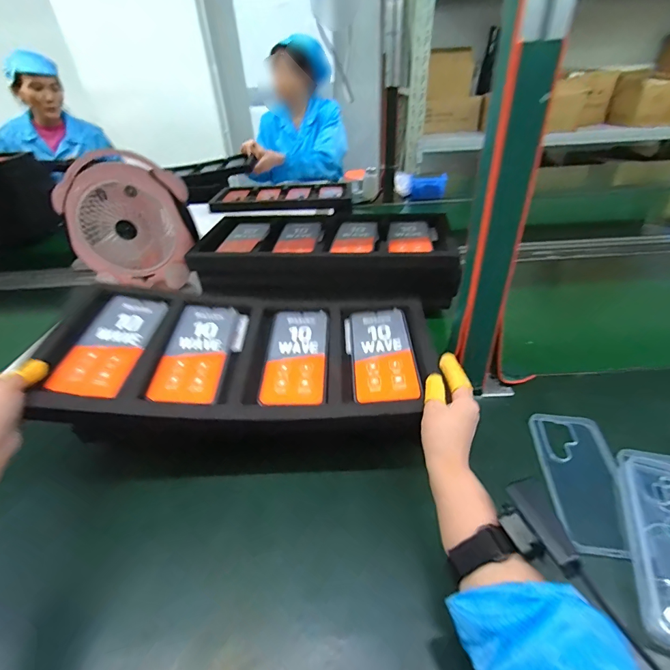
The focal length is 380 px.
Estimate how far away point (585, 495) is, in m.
0.442
